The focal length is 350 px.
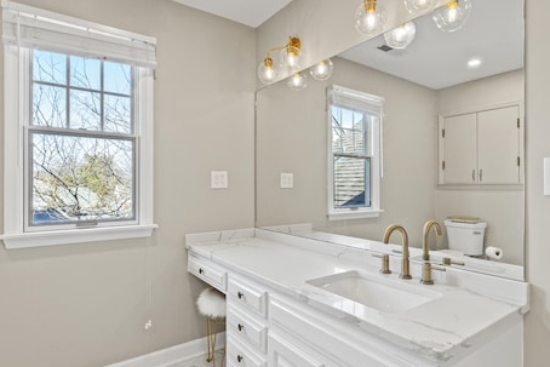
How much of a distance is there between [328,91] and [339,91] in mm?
94

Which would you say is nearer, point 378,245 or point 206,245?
point 378,245

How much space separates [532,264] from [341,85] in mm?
1348

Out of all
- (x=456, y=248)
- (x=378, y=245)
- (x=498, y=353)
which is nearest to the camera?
(x=498, y=353)

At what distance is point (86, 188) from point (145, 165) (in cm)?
37

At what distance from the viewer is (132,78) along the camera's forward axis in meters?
2.42

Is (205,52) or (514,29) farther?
(205,52)

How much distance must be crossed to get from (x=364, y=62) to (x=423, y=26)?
386 millimetres

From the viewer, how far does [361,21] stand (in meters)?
1.66

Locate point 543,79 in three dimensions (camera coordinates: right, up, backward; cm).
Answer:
(94, 36, -114)

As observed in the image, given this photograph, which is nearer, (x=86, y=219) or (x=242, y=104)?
(x=86, y=219)

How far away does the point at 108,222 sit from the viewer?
7.64ft

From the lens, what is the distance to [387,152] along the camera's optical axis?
1.76 meters

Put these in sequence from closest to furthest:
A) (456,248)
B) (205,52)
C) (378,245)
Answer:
(456,248), (378,245), (205,52)

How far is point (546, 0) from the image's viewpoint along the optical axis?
1.13 metres

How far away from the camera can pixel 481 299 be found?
4.00 ft

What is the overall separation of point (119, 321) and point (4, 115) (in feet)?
4.52

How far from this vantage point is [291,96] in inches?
97.1

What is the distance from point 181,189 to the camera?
8.25 ft

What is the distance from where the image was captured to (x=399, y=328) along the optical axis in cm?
99

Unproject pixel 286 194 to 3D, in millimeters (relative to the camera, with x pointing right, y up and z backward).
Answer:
(94, -80, -2530)

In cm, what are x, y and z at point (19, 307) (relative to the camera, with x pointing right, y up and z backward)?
(-141, -69, -206)

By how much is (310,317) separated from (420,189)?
77 cm
